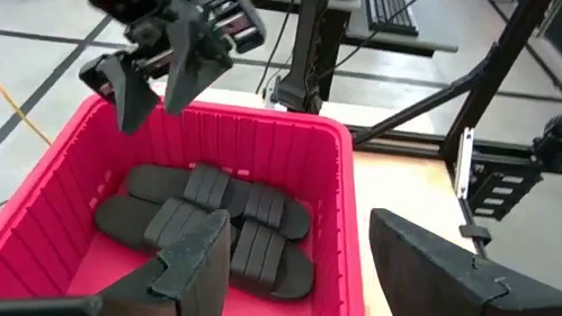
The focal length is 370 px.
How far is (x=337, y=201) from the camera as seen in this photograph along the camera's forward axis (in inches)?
21.17

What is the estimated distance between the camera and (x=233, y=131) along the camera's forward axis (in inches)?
26.14

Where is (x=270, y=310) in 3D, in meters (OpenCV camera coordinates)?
(-0.017, 0.247, 0.586)

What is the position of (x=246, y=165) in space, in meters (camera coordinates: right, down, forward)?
(-0.071, 0.016, 0.723)

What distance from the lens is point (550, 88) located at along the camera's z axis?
3035 millimetres

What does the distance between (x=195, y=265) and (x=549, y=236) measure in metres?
2.413

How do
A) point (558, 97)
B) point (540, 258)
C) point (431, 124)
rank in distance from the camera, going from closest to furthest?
point (431, 124) < point (540, 258) < point (558, 97)

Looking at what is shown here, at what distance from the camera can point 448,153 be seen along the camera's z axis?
93.0 centimetres

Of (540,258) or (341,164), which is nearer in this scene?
(341,164)

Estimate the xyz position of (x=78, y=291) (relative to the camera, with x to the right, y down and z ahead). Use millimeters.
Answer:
(-331, 219, 577)

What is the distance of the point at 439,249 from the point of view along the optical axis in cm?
7.8

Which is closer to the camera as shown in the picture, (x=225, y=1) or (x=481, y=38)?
(x=225, y=1)

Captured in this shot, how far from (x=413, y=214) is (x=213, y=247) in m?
0.810

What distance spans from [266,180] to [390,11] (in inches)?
36.52

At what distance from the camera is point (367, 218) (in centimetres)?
79.3

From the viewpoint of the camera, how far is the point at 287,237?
2.197 feet

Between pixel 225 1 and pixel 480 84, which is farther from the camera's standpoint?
pixel 480 84

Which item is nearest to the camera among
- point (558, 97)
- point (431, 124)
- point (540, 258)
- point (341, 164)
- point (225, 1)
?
point (225, 1)

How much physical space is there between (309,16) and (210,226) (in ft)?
2.101

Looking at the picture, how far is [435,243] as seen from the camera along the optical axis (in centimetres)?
8.1

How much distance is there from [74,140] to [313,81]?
475mm

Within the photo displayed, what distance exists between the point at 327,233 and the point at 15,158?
1993mm

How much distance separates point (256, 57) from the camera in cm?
270.9
